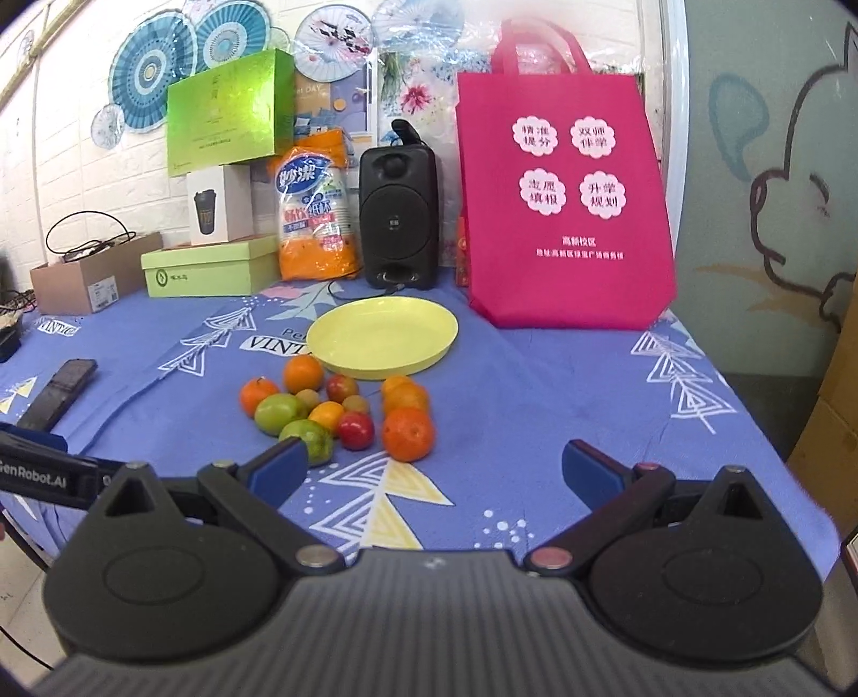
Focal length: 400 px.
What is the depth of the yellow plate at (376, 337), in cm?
48.6
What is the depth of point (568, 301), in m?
0.502
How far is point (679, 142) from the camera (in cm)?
55.0
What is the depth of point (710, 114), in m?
0.523
